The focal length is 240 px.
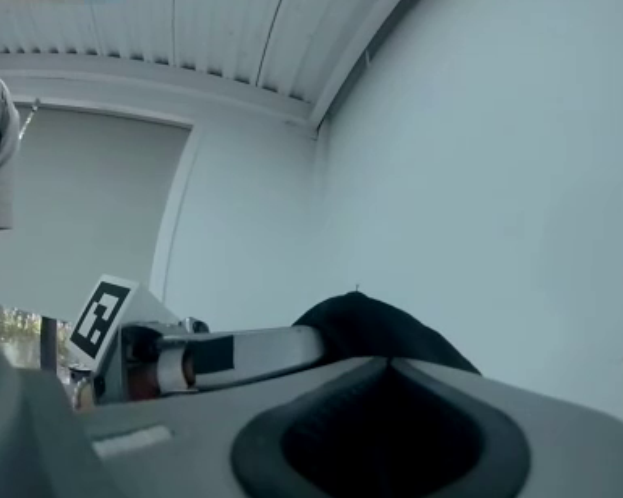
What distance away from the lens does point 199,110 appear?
182.5 cm

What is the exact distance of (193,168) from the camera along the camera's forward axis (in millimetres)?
1719

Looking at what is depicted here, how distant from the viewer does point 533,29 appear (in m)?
0.336

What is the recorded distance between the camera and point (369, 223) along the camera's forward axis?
1.068 m

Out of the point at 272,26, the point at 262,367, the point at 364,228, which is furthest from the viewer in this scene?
the point at 272,26

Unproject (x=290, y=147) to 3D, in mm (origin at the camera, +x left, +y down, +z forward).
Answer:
(199, -822, 1976)

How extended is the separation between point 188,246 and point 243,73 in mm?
1397

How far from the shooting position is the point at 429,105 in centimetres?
76.8

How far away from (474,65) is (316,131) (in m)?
1.657

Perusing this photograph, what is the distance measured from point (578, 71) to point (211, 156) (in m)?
2.029

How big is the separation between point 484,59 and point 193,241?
5.819 feet

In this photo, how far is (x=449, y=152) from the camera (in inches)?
25.69

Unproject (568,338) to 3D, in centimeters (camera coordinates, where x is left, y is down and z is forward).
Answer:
(-45.7, 18.2, 27.6)

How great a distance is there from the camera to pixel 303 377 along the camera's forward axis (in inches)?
3.63

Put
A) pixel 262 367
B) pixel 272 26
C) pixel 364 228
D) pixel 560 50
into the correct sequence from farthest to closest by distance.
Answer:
pixel 272 26, pixel 364 228, pixel 560 50, pixel 262 367

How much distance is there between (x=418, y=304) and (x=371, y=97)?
122.9cm

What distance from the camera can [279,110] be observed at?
1.953 m

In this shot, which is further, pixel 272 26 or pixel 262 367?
pixel 272 26

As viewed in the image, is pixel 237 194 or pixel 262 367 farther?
pixel 237 194

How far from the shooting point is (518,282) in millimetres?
401

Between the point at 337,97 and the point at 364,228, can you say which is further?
the point at 337,97

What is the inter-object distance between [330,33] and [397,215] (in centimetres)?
144.0

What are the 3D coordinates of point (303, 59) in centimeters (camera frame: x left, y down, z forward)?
(14.5, -141.2, 160.0)
